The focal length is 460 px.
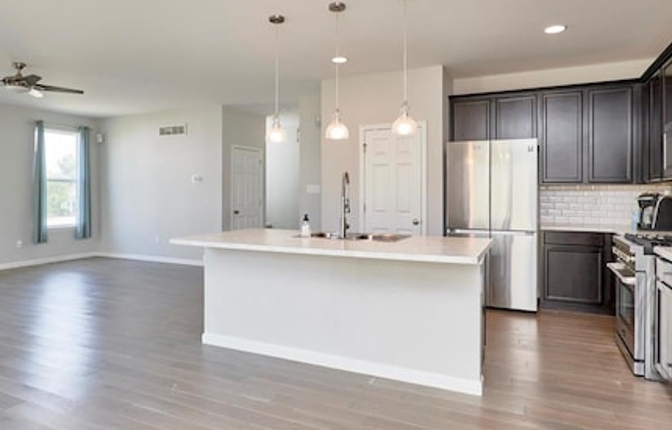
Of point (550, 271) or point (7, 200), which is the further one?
point (7, 200)

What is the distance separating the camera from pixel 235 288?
12.3 ft

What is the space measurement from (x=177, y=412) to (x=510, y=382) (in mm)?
2145

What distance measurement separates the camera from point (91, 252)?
29.3 ft

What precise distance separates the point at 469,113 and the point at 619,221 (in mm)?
2062

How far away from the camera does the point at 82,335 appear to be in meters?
4.04

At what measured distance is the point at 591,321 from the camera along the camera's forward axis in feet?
15.2

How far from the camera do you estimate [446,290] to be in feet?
10.0

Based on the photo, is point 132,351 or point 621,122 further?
point 621,122

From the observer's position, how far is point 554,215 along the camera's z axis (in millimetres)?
5517

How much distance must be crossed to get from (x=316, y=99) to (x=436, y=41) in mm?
2652

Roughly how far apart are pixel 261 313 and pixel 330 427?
133 cm

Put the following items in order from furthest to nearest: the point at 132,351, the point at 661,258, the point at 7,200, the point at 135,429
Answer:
the point at 7,200
the point at 132,351
the point at 661,258
the point at 135,429

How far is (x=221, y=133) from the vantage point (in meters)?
7.74

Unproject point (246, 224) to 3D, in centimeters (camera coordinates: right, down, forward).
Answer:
(-168, 16, 847)

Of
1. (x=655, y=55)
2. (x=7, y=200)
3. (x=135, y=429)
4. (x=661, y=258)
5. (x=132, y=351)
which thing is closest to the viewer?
(x=135, y=429)

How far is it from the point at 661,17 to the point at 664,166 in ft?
3.97

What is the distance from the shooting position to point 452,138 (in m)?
5.57

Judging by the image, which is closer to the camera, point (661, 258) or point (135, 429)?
point (135, 429)

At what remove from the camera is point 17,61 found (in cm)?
489

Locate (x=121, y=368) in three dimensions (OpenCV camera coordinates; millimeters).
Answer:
(-1562, 1107, 3303)

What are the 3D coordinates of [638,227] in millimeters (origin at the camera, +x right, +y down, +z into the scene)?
(2954, 115, 4582)

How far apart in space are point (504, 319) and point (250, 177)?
5.37 metres
